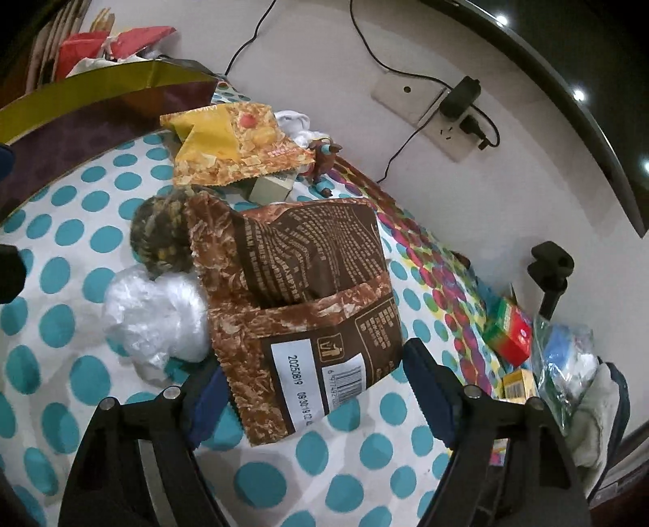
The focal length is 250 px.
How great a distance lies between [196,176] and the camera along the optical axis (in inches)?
6.11

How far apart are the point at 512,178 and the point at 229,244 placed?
1.310 ft

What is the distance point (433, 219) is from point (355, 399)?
1.091ft

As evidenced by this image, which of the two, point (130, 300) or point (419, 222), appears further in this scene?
point (419, 222)

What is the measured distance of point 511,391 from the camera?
215 millimetres

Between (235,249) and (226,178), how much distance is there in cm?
11.7

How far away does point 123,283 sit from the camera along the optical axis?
7.6 centimetres

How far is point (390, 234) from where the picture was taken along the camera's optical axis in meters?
0.297

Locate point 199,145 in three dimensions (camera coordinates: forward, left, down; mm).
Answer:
(160, 98, -102)

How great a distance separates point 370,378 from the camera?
102mm

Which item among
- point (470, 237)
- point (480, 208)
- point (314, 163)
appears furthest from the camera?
point (470, 237)

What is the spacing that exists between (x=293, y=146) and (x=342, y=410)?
8.43 inches

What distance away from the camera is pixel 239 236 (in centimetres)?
8.4

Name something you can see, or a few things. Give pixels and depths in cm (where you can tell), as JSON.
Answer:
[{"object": "small yellow box", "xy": [517, 383], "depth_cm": 21.3}, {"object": "small pale box", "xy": [270, 189], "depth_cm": 19.1}, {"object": "brown snack bag", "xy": [308, 292], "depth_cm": 8.9}, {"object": "green-and-red carton", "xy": [509, 333], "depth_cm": 25.1}, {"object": "dotted tablecloth", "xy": [349, 491]}]

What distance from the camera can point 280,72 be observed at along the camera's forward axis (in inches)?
13.37

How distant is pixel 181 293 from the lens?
0.293 feet

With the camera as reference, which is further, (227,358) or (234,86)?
(234,86)

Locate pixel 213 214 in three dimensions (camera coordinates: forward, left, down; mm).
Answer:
(83, 40, -22)
